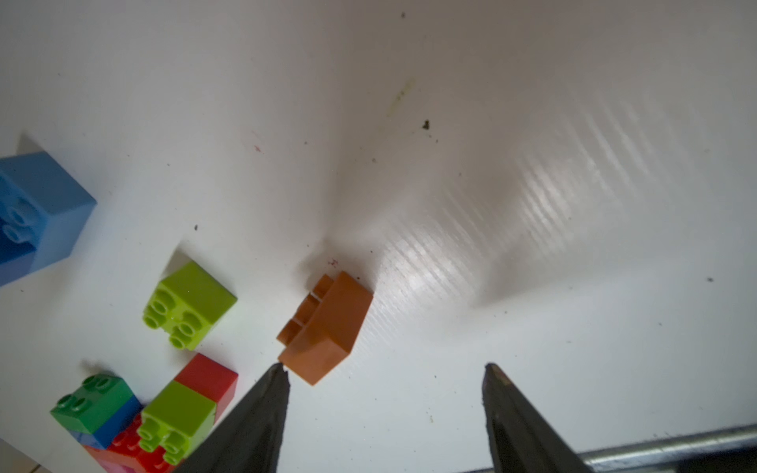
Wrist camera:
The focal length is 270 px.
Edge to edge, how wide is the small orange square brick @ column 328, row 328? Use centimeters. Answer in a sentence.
The small orange square brick @ column 328, row 328 is roughly 2.8 centimeters across.
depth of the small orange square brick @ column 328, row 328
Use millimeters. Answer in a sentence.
From the viewpoint of this photo, the small orange square brick @ column 328, row 328 is 102 millimeters away.
